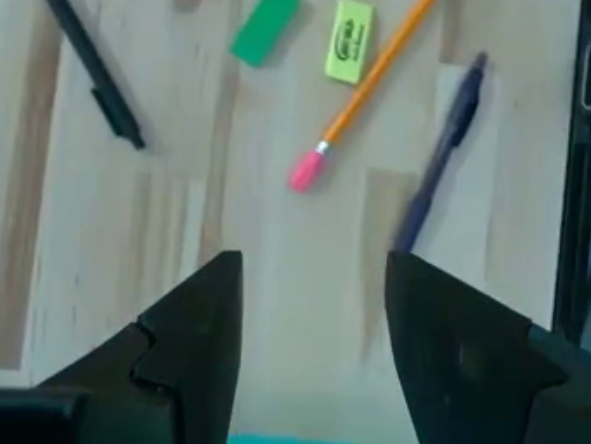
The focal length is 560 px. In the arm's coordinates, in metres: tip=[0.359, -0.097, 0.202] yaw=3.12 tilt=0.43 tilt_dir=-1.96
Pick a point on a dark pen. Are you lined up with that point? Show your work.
Dark pen: pixel (463, 108)
Going straight down, the gripper lands at: (229, 235)
Gap right in the picture ≈ 0.142 m
Gap up in the picture ≈ 0.076 m
Picture right, in the arm's axes = (cos(yaw), sin(yaw)) = (cos(3.12), sin(3.12)) = (-1.000, 0.022)
Picture up, in the arm's axes = (-sin(yaw), cos(yaw)) = (-0.022, -1.000)
Move = gap right · picture right + gap up · picture up = 0.142 · (-1.000, 0.022) + 0.076 · (-0.022, -1.000) = (-0.144, -0.073) m
New position = tip + move = (0.359, -0.097) + (-0.144, -0.073) = (0.215, -0.170) m
Distance to move = √((-0.144)² + (-0.073)²) = 0.161 m
Lined up (within 0.02 m)? 0.161 ≥ 0.02, so no
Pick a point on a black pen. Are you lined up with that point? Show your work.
Black pen: pixel (108, 97)
Going straight down, the gripper lands at: (229, 235)
Gap right in the picture ≈ -0.068 m
Gap up in the picture ≈ 0.076 m
Picture right, in the arm's axes = (cos(yaw), sin(yaw)) = (cos(3.12), sin(3.12)) = (-1.000, 0.022)
Picture up, in the arm's axes = (-sin(yaw), cos(yaw)) = (-0.022, -1.000)
Move = gap right · picture right + gap up · picture up = -0.068 · (-1.000, 0.022) + 0.076 · (-0.022, -1.000) = (0.066, -0.077) m
New position = tip + move = (0.359, -0.097) + (0.066, -0.077) = (0.425, -0.174) m
Distance to move = √(0.066² + (-0.077)²) = 0.101 m
Lined up (within 0.02 m)? 0.101 ≥ 0.02, so no
